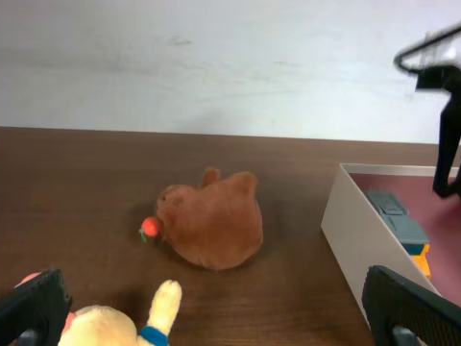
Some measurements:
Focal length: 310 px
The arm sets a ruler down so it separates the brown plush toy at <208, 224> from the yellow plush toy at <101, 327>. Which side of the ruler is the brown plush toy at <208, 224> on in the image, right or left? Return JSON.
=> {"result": "right"}
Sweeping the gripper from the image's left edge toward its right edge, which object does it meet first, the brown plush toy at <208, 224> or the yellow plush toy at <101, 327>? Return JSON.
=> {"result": "the yellow plush toy"}
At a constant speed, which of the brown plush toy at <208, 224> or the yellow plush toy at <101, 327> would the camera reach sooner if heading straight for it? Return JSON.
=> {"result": "the yellow plush toy"}
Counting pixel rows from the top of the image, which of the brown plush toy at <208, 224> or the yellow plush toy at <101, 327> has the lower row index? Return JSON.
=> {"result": "the brown plush toy"}
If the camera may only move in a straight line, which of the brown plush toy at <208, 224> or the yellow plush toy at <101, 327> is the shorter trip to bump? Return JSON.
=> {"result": "the yellow plush toy"}
